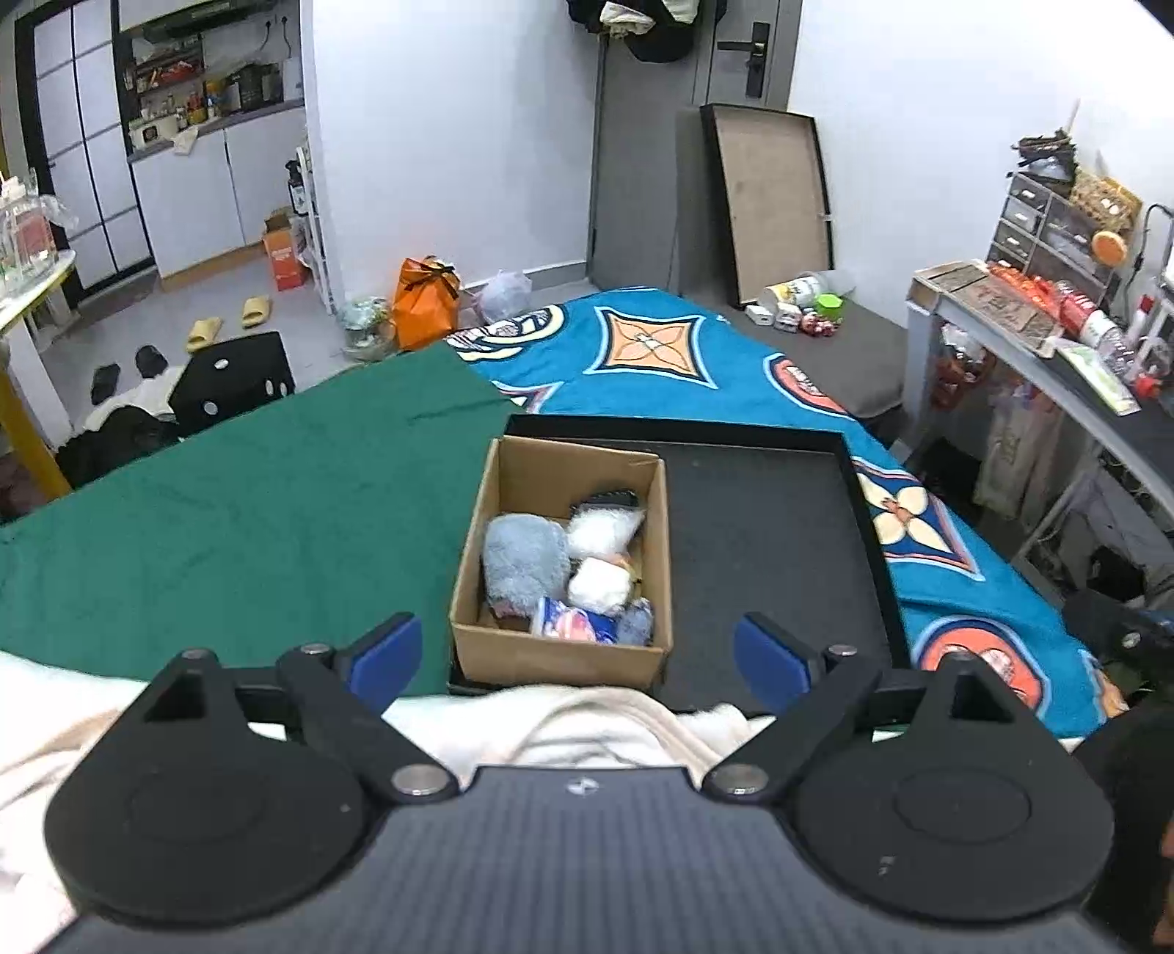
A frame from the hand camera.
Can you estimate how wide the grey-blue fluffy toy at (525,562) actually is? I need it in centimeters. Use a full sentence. The estimated width of the grey-blue fluffy toy at (525,562) is 6.6 cm.
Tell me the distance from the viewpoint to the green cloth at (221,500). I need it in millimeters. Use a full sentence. The camera sees the green cloth at (221,500) at a depth of 545 mm.
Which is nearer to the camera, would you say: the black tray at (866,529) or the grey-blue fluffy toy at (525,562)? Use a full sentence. Looking at the black tray at (866,529) and the grey-blue fluffy toy at (525,562), the camera sits closer to the grey-blue fluffy toy.
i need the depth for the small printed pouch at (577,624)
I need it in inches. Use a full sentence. The small printed pouch at (577,624) sits 15.5 in from the camera.
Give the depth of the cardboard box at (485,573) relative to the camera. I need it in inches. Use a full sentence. From the viewpoint of this photo, the cardboard box at (485,573) is 16.3 in away.
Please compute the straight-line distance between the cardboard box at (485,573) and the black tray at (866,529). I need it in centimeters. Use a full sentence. The actual distance between the cardboard box at (485,573) and the black tray at (866,529) is close to 39.0 cm.
